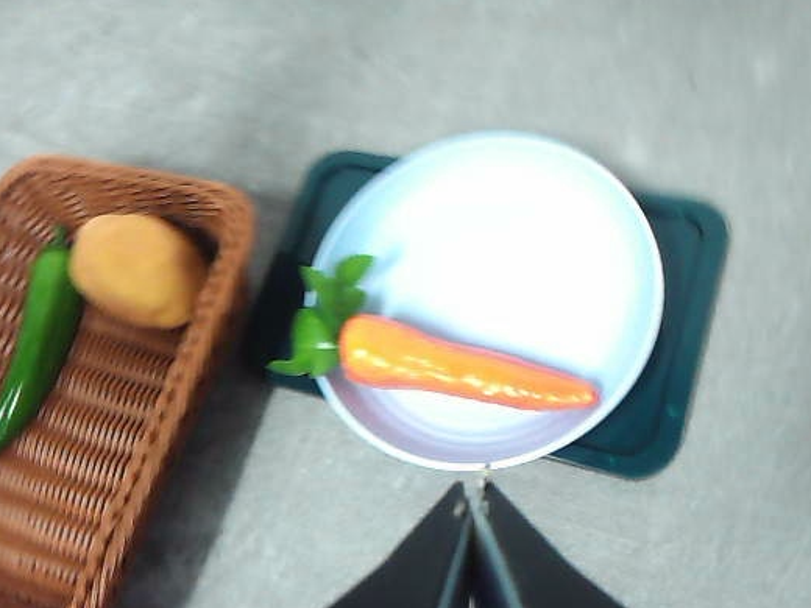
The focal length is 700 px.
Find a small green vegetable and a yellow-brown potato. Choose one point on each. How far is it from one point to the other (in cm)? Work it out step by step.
Small green vegetable: at (315, 328), depth ≈ 38.0 cm
Yellow-brown potato: at (136, 265), depth ≈ 38.6 cm
Gap across the image ≈ 10.4 cm
Depth gap = 38.6 - 38.0 = 0.6 cm
Distance = sqrt(gap across the image^2 + depth gap^2) = sqrt(10.4^2 + 0.6^2) = 10.4 cm
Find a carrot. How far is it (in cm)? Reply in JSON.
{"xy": [382, 351], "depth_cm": 36.3}
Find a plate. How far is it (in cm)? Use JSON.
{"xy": [510, 245], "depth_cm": 40.5}
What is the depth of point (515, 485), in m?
0.374
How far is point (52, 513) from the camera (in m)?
0.418
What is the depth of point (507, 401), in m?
0.358
